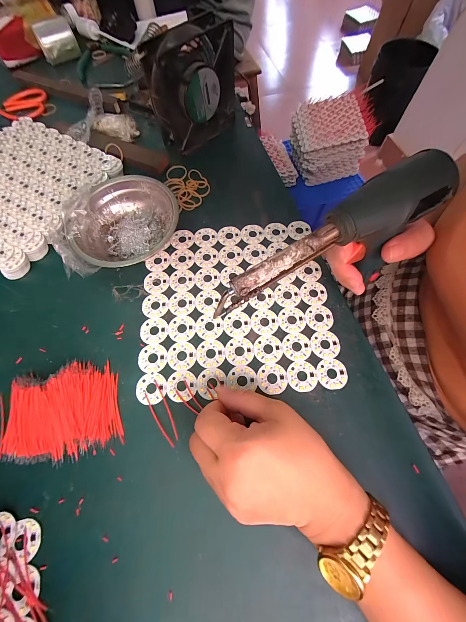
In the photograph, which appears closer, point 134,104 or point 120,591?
point 120,591

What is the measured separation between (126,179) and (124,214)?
4.3 centimetres

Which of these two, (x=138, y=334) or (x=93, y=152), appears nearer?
(x=138, y=334)

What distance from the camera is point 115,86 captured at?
1.532 ft

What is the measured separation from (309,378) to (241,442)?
114mm

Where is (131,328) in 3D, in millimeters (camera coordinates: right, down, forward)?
(-115, 19, 278)

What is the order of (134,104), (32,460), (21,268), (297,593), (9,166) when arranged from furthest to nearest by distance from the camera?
(134,104), (9,166), (21,268), (32,460), (297,593)

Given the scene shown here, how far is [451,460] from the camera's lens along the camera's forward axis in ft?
1.07

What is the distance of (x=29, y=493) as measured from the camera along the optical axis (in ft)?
0.71

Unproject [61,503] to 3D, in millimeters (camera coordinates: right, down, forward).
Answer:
(-149, 168, 214)

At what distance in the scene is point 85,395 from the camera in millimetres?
239

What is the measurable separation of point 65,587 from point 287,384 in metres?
0.24

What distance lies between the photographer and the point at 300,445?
0.17 meters

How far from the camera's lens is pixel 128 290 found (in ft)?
0.97

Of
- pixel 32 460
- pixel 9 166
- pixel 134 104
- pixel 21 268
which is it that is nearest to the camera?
pixel 32 460

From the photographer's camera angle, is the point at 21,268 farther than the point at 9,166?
No

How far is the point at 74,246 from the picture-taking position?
27.9cm

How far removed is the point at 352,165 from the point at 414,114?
1.780ft

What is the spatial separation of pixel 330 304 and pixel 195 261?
170 mm

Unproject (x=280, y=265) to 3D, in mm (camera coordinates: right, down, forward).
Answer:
(33, -32, 170)

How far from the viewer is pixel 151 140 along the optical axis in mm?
404

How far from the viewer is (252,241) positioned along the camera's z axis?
320mm

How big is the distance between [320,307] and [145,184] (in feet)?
0.87
